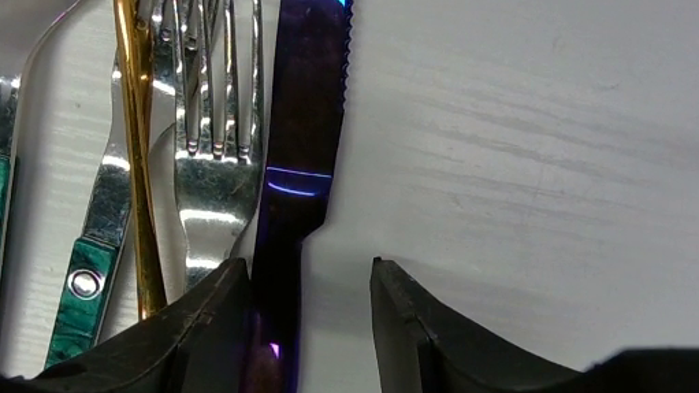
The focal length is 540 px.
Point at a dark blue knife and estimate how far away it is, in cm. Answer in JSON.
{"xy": [309, 67], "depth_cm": 14.0}
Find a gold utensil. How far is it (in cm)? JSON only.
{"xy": [134, 33], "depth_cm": 13.6}
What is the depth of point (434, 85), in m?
0.141
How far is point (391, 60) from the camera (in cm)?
14.0
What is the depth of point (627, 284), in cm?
15.0
